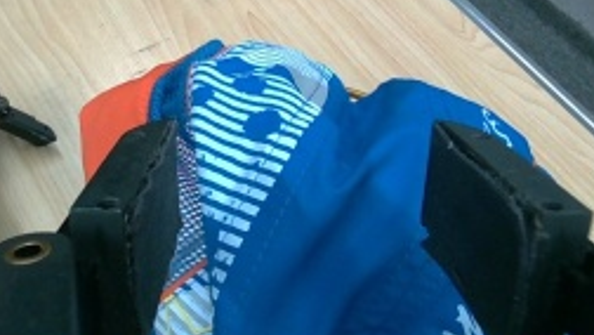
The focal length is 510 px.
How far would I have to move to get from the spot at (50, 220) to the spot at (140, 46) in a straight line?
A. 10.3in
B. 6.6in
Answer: B. 6.6in
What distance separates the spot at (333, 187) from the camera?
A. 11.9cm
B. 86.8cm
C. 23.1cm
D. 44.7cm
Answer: A. 11.9cm
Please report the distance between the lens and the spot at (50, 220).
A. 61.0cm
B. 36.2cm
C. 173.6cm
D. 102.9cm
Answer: B. 36.2cm
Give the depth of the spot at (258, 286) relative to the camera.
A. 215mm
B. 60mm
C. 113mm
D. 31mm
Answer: C. 113mm
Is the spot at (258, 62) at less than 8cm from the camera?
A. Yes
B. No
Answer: B. No
